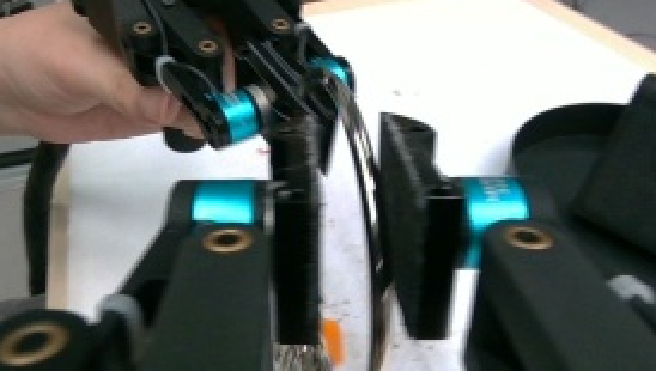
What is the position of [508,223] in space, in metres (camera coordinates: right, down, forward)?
(0.026, 0.006, 0.076)

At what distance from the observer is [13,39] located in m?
0.227

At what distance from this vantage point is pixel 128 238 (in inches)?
13.10

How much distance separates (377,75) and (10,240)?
1129 millimetres

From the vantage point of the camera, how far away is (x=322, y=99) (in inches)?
6.43

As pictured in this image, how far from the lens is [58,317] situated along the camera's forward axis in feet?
0.202

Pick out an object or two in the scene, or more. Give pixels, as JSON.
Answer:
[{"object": "ring", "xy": [372, 262]}]

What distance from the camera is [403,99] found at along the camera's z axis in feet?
1.494

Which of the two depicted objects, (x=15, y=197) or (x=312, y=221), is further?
(x=15, y=197)

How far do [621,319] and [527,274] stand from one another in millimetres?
11

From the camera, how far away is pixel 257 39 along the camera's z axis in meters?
0.183

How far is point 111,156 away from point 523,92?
350 mm

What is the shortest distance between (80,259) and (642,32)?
2.269 m

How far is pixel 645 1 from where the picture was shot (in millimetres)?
2245

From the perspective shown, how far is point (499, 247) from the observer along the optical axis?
0.235ft

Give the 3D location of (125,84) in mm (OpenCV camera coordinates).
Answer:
(-80, -40, 203)

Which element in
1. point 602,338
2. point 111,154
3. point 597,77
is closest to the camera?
point 602,338

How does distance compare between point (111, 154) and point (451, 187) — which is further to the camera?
point (111, 154)
